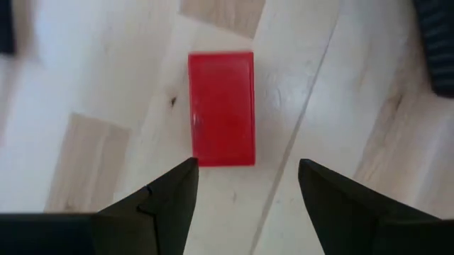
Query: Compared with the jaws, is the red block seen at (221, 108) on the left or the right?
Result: left
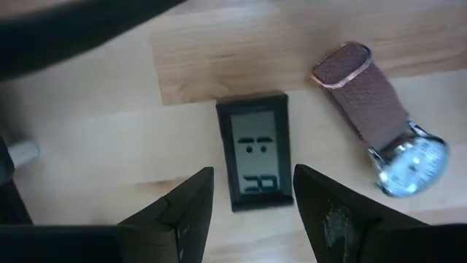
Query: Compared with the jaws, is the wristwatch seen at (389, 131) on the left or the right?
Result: right
